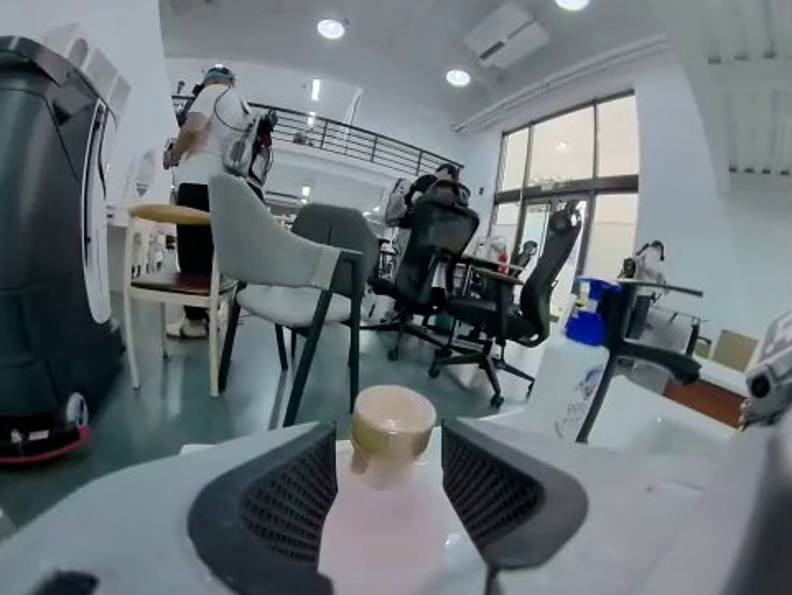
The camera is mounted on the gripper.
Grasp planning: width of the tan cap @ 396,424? 0.029 m.
